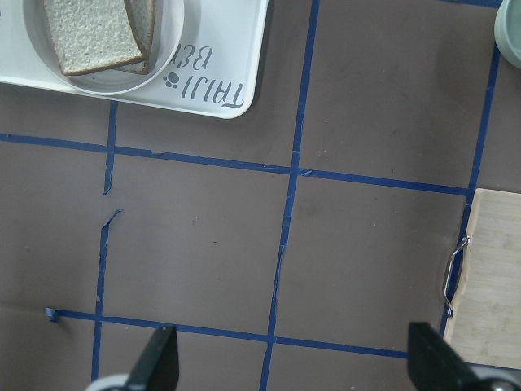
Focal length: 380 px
Q: For the bread at pixel (91,30), what's the left/right correction for the gripper?
A: 21.5 cm to the left
Q: Find: distance between gripper tips and the plate at pixel (111,81).
A: roughly 44.3 cm
Q: What is the forward (approach-axis) distance from the jaw tips to the bread at pixel (91,30)?
A: roughly 31.2 cm
Q: up or down in the picture so the gripper points at the bread at pixel (91,30)
A: up
